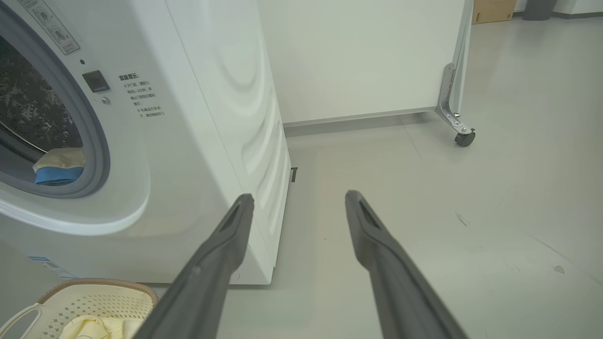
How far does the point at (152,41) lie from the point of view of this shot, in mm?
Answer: 202 mm, roughly.
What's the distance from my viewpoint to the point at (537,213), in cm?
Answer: 50.3 cm from the camera.
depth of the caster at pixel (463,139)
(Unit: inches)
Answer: 27.2 in or so.
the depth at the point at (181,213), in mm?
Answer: Somewhere near 338 mm.
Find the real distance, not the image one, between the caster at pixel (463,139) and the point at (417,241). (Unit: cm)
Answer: Straight line: 38.9 cm.
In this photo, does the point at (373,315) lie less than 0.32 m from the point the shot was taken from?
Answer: no
